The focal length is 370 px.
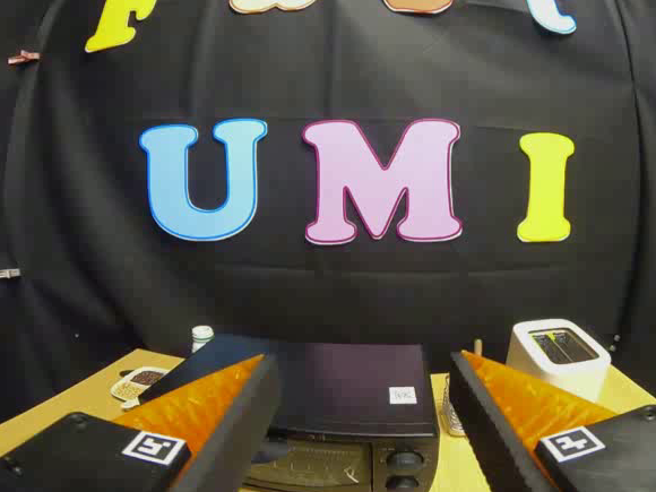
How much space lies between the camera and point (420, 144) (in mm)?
801

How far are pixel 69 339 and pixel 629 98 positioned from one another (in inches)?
73.34

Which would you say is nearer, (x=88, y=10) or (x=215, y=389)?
(x=215, y=389)

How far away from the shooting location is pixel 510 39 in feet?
2.482

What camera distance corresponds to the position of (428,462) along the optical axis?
292 mm

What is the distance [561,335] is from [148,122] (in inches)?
41.16

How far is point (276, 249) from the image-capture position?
843 mm

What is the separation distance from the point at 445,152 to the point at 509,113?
0.711ft

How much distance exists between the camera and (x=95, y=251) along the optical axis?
85.5cm

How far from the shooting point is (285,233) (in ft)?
2.750

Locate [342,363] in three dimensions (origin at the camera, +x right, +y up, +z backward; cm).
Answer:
(1.5, -17.4, -45.5)

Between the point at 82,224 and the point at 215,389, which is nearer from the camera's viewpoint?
the point at 215,389

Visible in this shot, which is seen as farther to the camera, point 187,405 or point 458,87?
point 458,87

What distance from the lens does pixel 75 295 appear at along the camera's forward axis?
0.856m

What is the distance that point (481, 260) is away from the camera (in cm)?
82.7

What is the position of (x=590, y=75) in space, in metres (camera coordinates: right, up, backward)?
(0.750, 0.546, -0.755)

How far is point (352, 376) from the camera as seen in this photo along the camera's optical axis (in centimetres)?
42.2

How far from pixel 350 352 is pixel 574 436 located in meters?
0.443

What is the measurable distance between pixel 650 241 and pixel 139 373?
4.498ft

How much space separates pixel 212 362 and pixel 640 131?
49.59 inches

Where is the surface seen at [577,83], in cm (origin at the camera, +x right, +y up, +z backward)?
(68.8, 50.5, -76.1)
